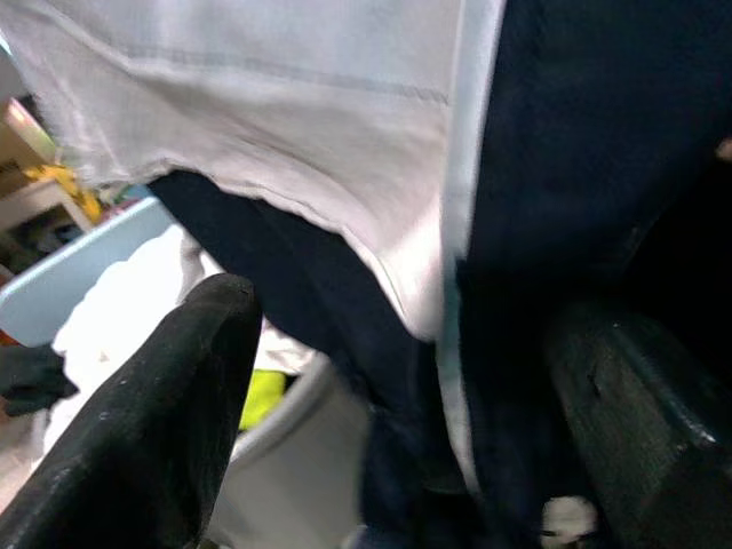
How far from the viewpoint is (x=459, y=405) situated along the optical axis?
0.366 feet

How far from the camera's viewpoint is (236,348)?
0.258 ft

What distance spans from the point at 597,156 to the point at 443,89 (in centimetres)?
2.7

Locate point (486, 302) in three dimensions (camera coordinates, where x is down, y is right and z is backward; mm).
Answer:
(6, 22, -89)

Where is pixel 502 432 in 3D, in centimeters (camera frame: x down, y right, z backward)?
(4.0, 3.3, -11.4)

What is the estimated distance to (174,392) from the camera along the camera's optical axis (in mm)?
60

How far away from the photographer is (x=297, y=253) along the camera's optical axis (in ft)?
0.52

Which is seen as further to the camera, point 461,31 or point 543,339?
point 543,339

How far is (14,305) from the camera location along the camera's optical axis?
584mm

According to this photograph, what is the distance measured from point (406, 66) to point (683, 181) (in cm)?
5.0

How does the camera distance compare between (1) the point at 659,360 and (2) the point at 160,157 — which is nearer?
(1) the point at 659,360

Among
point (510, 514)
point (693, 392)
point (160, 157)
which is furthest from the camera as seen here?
point (160, 157)

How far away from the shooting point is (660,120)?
0.07 meters

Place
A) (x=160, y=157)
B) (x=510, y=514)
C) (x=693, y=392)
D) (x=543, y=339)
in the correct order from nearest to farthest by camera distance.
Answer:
(x=693, y=392) < (x=543, y=339) < (x=510, y=514) < (x=160, y=157)

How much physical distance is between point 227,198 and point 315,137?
0.256 ft

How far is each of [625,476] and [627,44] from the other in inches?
2.48

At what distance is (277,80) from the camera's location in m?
0.10

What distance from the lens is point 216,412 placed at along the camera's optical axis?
0.232ft

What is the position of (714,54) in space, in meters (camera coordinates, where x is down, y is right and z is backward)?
(-0.031, 0.049, -0.066)

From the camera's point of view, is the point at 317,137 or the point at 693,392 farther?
the point at 317,137

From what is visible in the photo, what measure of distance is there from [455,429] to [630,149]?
0.08 meters

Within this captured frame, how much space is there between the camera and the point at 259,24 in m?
0.09

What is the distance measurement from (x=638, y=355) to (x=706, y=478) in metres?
0.02
